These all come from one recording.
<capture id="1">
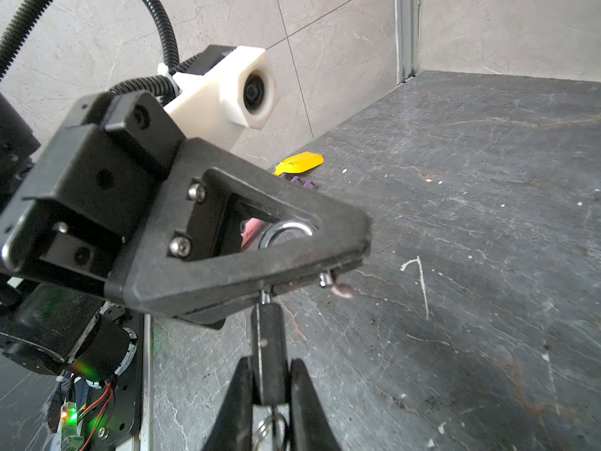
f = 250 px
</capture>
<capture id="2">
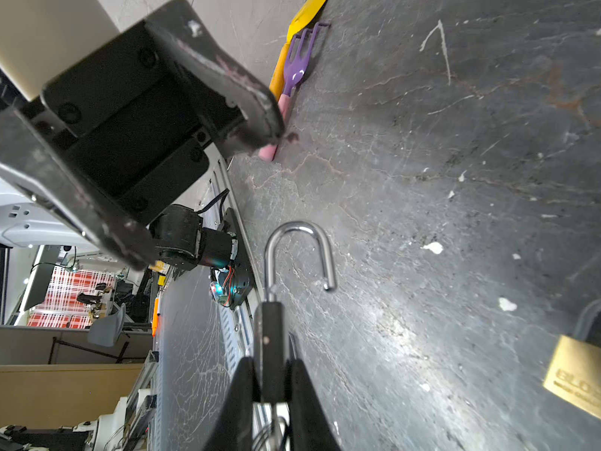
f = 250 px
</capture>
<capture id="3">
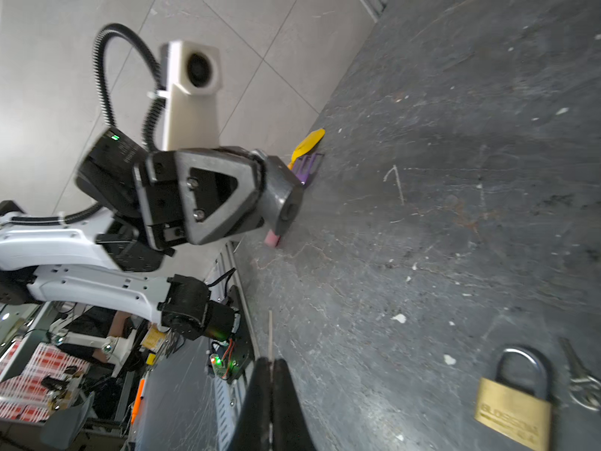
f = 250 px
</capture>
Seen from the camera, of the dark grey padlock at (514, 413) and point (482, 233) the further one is point (482, 233).
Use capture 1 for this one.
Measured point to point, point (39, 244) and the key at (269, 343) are 8 cm apart.
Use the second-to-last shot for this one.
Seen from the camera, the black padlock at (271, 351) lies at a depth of 8 cm.
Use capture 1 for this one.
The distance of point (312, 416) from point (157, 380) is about 30 cm.
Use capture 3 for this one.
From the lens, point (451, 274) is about 25 cm away.
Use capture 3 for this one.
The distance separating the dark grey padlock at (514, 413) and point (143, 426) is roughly 80 cm.
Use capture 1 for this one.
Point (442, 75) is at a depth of 57 cm.
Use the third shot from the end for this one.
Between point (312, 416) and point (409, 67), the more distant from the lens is point (409, 67).
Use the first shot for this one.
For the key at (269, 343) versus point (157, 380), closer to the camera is the key at (269, 343).
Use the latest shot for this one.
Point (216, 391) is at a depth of 44 cm.
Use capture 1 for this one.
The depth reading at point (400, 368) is 23 cm.
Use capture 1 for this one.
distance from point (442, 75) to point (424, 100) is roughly 10 cm
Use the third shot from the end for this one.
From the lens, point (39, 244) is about 7 cm away.
